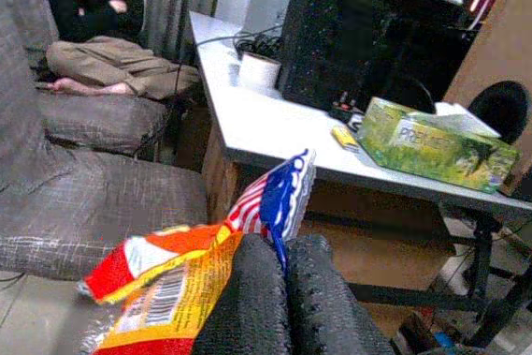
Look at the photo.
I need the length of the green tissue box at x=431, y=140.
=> 0.213 meters
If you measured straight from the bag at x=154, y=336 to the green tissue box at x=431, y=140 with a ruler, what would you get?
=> 0.480 meters
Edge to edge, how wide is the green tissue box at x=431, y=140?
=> 0.084 meters
